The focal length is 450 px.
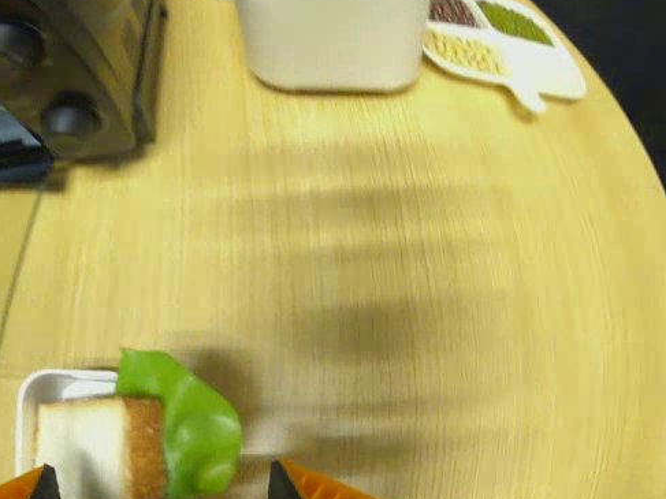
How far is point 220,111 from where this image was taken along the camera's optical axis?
0.288 meters

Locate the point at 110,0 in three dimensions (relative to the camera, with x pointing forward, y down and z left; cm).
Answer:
(21.8, -18.6, 11.7)

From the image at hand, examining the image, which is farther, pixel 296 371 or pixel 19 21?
pixel 296 371

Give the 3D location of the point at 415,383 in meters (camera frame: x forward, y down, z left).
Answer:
(0.242, 0.082, -0.051)

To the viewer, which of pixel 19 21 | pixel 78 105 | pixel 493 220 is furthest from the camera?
pixel 493 220

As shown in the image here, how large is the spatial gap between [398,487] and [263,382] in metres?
0.109

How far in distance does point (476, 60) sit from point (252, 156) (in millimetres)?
197

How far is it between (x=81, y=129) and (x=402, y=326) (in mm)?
219

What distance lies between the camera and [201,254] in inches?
9.85

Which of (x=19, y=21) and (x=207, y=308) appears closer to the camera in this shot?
(x=19, y=21)

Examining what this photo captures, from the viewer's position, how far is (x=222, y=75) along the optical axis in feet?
0.992

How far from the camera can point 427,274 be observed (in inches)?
10.20

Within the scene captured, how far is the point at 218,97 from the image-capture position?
0.964 ft

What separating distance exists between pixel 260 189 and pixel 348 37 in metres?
0.125

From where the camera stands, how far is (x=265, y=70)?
28.5 centimetres

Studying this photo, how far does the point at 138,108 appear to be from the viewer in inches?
9.85

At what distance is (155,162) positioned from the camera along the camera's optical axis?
26.9cm

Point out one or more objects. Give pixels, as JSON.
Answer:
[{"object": "white tray", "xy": [34, 398]}]
